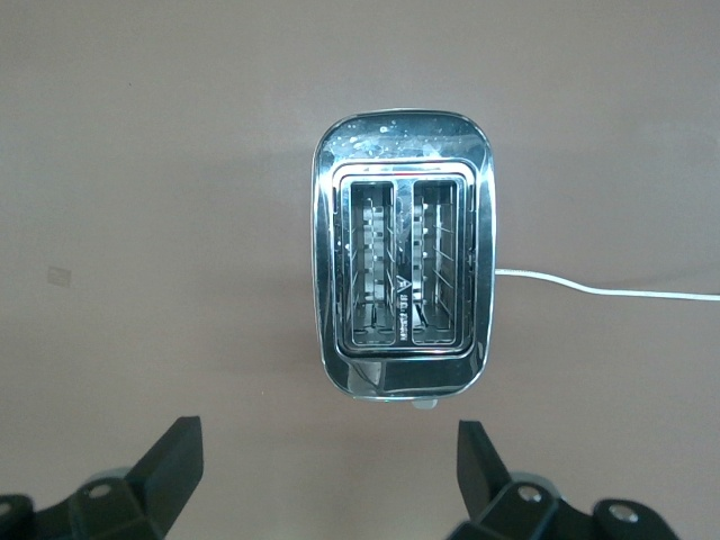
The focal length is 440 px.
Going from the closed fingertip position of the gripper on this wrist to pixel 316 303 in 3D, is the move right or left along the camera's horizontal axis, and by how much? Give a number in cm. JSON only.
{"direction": "left", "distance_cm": 2.9}

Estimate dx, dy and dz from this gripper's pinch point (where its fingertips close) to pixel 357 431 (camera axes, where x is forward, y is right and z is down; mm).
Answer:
(422, 3, 156)

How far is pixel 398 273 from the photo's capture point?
0.371 m

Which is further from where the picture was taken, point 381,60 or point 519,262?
point 519,262

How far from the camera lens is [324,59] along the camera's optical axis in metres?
0.513

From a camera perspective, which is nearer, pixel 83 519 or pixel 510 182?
pixel 83 519

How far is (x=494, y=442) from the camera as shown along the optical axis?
586 millimetres

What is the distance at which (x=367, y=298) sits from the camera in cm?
46.7

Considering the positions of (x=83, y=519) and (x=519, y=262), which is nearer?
(x=83, y=519)

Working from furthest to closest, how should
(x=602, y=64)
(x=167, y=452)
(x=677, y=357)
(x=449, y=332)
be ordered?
(x=677, y=357) → (x=602, y=64) → (x=449, y=332) → (x=167, y=452)

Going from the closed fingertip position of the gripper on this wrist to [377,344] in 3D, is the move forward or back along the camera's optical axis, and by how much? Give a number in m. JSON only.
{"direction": "forward", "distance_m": 0.220}

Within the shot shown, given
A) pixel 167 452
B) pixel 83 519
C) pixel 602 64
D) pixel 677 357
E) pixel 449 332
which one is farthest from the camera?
pixel 677 357

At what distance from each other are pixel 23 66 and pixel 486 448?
26.15 inches

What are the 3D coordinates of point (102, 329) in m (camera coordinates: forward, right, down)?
(0.567, -0.341, 0.075)

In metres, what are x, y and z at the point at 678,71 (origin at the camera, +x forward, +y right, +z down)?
(0.508, 0.372, -0.236)

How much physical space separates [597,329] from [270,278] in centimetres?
42.6

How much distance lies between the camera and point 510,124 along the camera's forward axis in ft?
1.708

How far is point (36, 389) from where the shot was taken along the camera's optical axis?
0.580 meters

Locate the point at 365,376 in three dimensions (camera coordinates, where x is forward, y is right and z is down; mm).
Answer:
(384, 2, 92)

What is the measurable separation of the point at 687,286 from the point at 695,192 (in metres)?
0.117

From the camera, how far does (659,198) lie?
53.2 centimetres

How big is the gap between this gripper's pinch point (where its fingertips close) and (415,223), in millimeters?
231

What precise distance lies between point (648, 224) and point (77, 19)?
73.4cm

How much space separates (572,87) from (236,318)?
0.501 m

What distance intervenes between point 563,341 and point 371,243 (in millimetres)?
296

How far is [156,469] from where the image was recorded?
0.383 feet

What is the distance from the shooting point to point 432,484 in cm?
59.7
